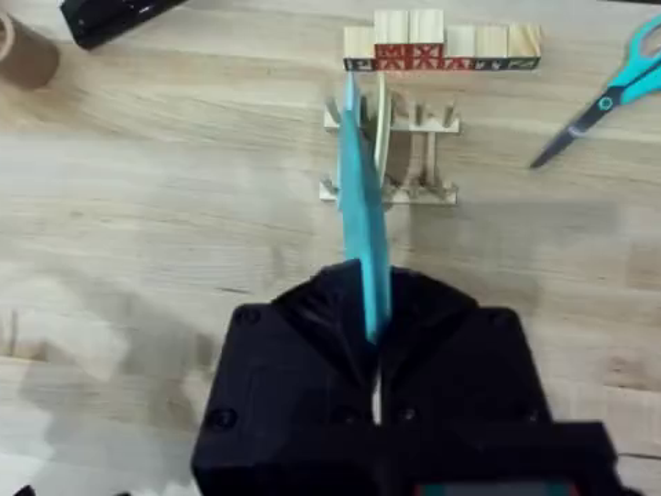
Guess how far the surface at (555,68) is from the lens. Tell me briefly. Around 18.1 inches.
I'm wondering how far the dish rack near (398,157) is from the tape roll near (7,50). Tell me briefly. 14.3 inches or so.
What's the distance from my viewpoint to the dish rack near (398,157)? Tell me briefly. Around 18.5 inches.
dist the surface at (26,262) to the surface at (555,68)? Tell me briefly. Close to 21.5 inches.
Which lies at a shorter distance from the camera: the surface at (26,262) or the surface at (595,272)? Tell me briefly. That's the surface at (595,272).
If I'm looking through this camera, how far away is the surface at (189,228)? Tell me briefly. Around 19.7 inches.
What's the distance from my viewpoint to the tape roll near (7,50)? Tell me briefly. Maybe 18.6 inches.
Say whether the surface at (325,254) is located less than 10 inches from the camera that shot this. nope
